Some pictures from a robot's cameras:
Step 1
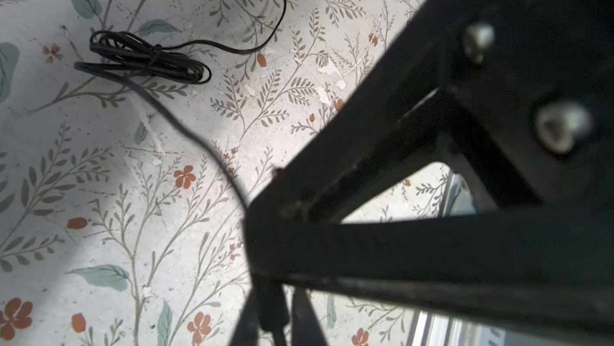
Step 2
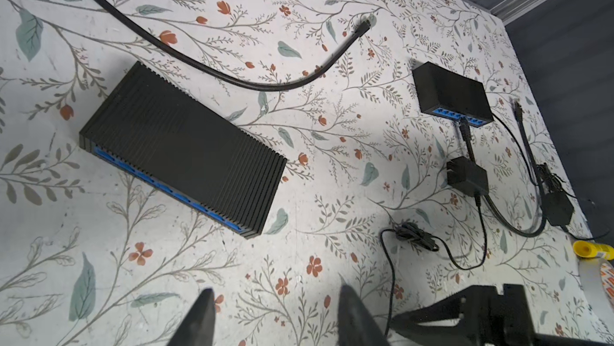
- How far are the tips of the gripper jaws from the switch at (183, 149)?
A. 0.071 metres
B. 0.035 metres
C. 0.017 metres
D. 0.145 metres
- D.
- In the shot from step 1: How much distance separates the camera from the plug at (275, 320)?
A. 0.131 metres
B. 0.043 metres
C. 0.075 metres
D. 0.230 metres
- C.
